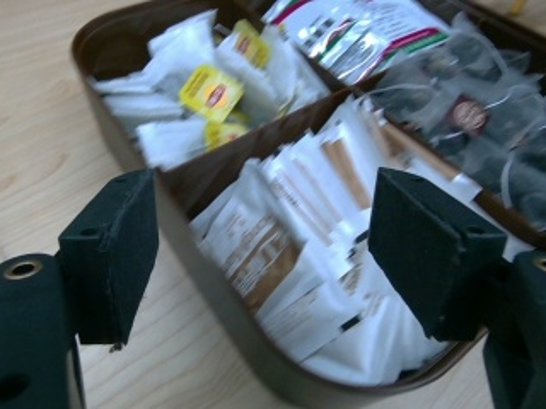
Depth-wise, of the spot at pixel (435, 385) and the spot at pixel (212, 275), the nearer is the spot at pixel (212, 275).
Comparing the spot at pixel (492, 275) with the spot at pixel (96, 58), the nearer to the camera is the spot at pixel (492, 275).
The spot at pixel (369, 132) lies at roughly 195 mm from the camera.
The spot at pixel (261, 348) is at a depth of 130 mm.
